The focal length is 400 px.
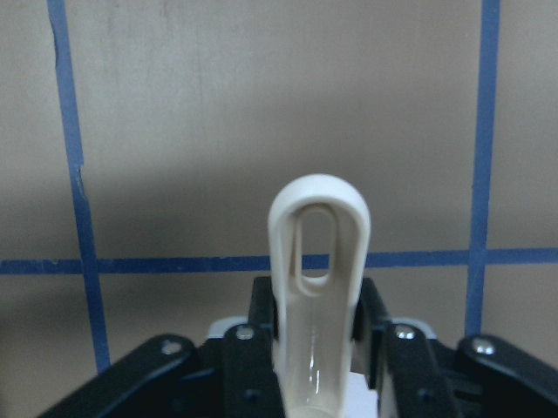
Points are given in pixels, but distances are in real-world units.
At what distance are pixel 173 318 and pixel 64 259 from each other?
8.0 cm

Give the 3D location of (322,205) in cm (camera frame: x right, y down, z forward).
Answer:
(1.4, -0.1, 14.3)

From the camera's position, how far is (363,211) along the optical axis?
13.6 cm

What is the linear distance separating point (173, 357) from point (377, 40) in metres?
0.203

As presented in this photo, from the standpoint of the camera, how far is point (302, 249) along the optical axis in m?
0.254

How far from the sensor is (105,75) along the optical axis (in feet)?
0.788

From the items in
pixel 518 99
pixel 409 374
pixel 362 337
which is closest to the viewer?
pixel 409 374

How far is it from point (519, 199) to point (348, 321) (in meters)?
0.163

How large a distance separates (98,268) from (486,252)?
0.247 meters

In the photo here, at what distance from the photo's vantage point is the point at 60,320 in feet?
0.864

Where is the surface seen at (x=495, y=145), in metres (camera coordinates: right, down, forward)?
(0.126, -0.037, 0.238)

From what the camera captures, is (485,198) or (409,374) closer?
(409,374)

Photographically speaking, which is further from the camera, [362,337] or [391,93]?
[391,93]

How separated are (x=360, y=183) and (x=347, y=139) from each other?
0.028 metres

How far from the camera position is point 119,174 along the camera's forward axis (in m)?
0.248

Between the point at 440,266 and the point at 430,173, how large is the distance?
59mm

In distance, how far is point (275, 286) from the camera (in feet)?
0.458

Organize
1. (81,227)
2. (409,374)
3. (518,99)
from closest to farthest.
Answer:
1. (409,374)
2. (518,99)
3. (81,227)

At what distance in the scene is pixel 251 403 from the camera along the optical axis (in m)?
0.081

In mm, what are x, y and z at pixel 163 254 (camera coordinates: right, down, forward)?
(-76, 30, 257)

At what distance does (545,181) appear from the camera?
0.240m

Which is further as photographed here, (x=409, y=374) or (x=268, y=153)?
(x=268, y=153)

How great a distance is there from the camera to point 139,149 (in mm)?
245
